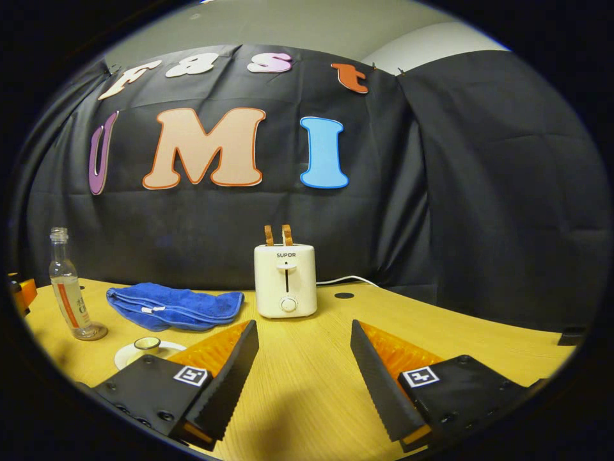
Along the camera's viewing axis, the spot at pixel (410,255) is 72 cm out.
The spot at pixel (398,307) is more remote from the camera than the spot at pixel (263,370) by 23 cm.
The distance between the lens and the spot at pixel (373,318) is 39 cm.
From the camera's viewpoint, the farther of the spot at pixel (288,241) and the spot at pixel (288,118) is the spot at pixel (288,118).
